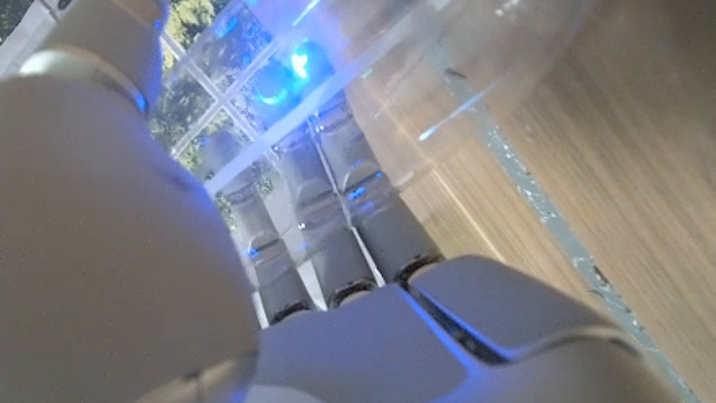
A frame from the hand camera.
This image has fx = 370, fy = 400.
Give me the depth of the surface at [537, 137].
About 162 mm
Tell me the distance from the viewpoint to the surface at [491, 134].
About 188 mm
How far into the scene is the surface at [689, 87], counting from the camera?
About 104 mm
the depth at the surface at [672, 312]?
About 173 mm
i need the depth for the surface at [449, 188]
About 285 mm
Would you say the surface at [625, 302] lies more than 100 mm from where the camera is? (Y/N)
Y
